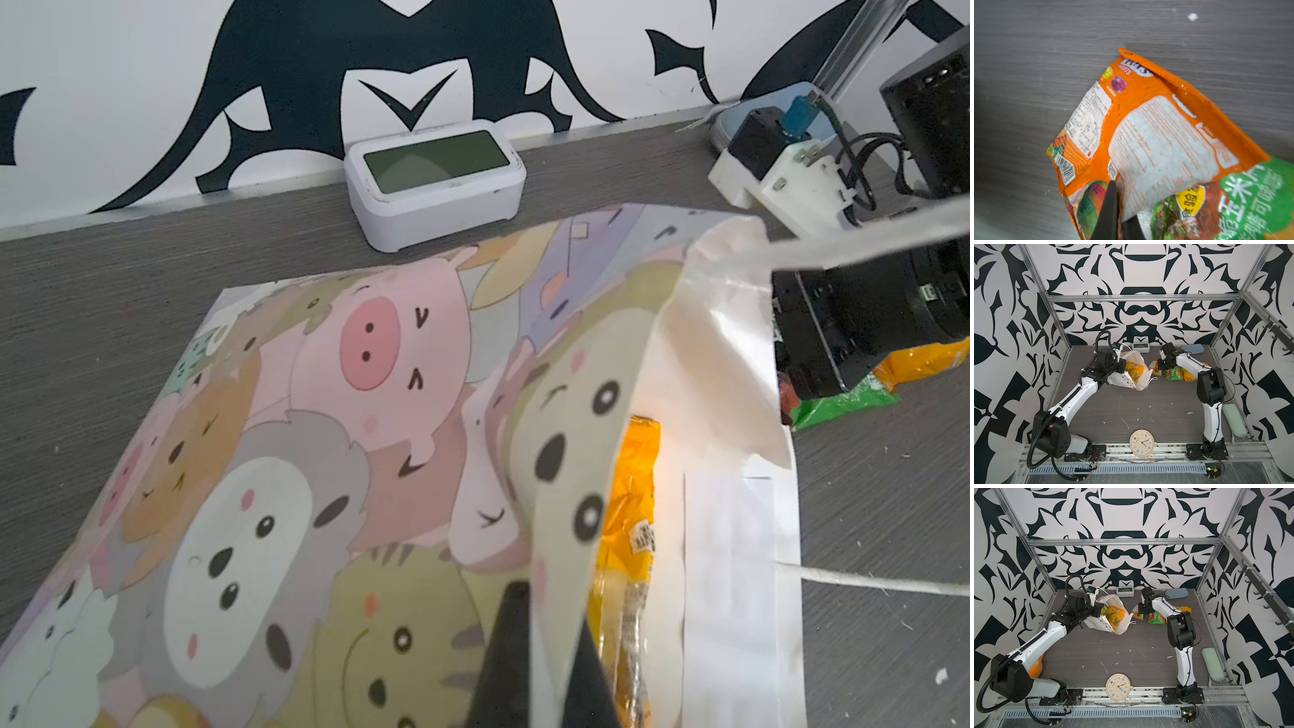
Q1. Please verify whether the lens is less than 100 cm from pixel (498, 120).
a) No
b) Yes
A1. b

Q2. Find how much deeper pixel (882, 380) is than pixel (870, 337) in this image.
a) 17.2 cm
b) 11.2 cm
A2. b

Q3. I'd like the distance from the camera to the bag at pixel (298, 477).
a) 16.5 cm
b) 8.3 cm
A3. a

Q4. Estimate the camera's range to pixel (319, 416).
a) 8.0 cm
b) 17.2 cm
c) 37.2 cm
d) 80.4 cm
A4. b

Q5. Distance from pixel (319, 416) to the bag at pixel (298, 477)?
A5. 1.8 cm

